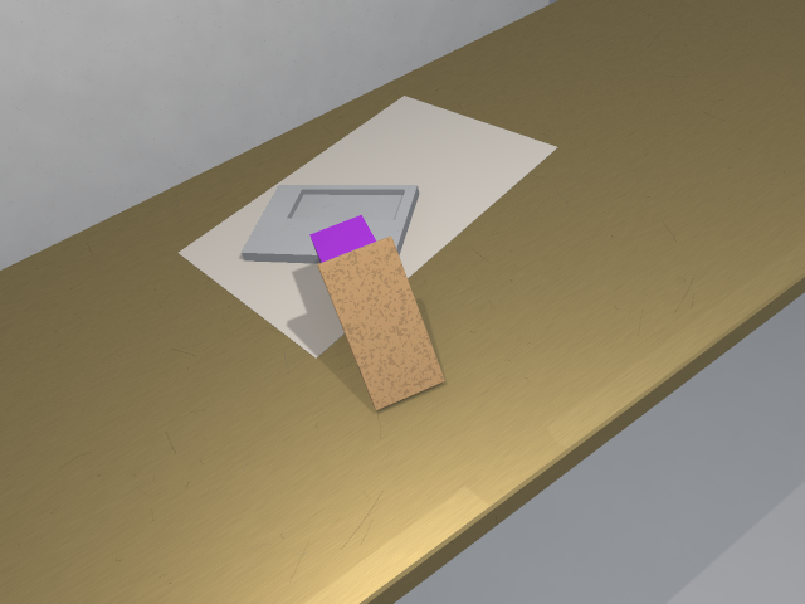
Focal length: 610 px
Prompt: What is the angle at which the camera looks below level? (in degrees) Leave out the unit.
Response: 46

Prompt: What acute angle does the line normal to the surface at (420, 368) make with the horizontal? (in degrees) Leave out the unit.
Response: 35

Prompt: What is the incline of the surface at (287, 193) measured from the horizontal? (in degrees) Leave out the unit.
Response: 0

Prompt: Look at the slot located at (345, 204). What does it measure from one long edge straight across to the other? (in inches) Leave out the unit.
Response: 1.7

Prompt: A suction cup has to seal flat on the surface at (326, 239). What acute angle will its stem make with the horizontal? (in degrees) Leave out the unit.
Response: 90

